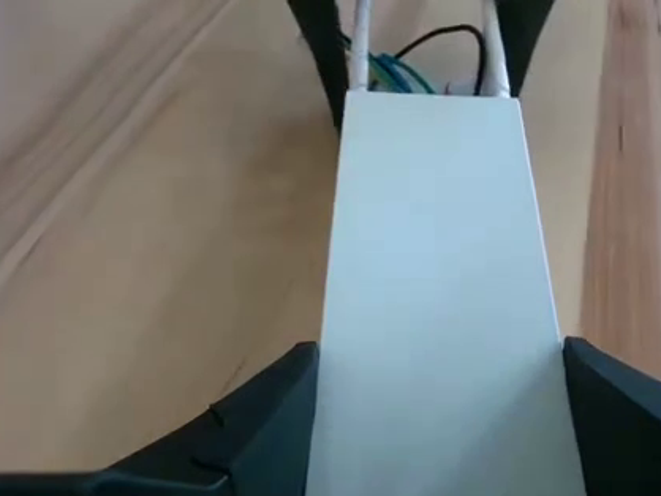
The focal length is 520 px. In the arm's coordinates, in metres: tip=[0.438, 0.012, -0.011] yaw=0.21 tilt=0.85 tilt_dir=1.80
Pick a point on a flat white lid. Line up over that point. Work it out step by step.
Flat white lid: pixel (441, 316)
Spot straight below the gripper: (458, 370)
Offset right in the picture ≈ -0.004 m
Offset up in the picture ≈ 0.005 m
Picture right, in the arm's axes = (cos(yaw), sin(yaw)) = (cos(0.21), sin(0.21)) = (0.978, 0.208)
Picture up, in the arm's axes = (-sin(yaw), cos(yaw)) = (-0.208, 0.978)
Move = offset right × picture right + offset up × picture up = -0.004 × (0.978, 0.208) + 0.005 × (-0.208, 0.978) = (-0.005, 0.004) m
New position = tip + move = (0.438, 0.012) + (-0.005, 0.004) = (0.433, 0.016) m
Distance to move = √((-0.005)² + 0.004²) = 0.006 m
Lined up before moving (within 0.02 m)? 0.006 < 0.02, so yes
